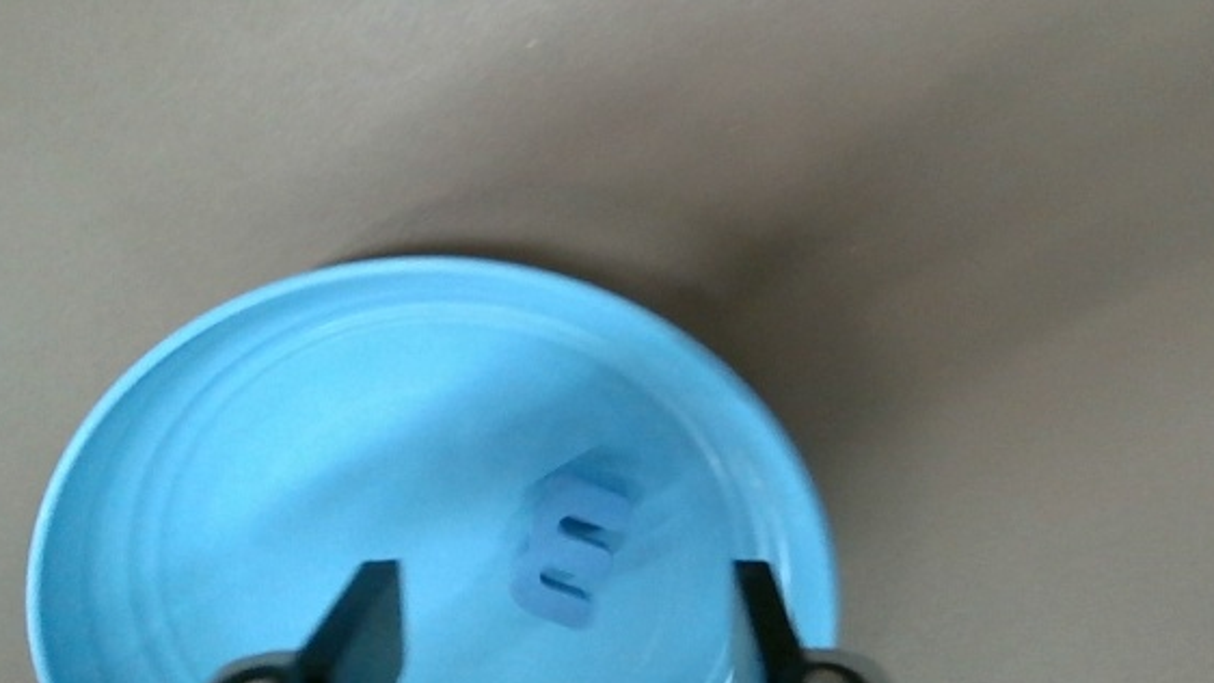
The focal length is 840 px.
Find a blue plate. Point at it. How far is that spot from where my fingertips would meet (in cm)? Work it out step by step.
Where the fingertips would meet: at (565, 598), depth: about 16.4 cm
Blue plate: at (493, 424), depth: about 21.0 cm
Ahead = object depth - fingertip depth = 21.0 - 16.4 = 4.6 cm
Right of the fingertips: about -2.1 cm
Down from the fingertips: about -2.6 cm
Total distance = sqrt(ahead^2 + right^2 + down^2) = sqrt(4.6^2 + (-2.1)^2 + (-2.6)^2) = 5.7 cm
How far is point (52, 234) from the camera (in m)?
0.199
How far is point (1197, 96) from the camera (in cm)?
20.4
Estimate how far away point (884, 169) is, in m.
0.205
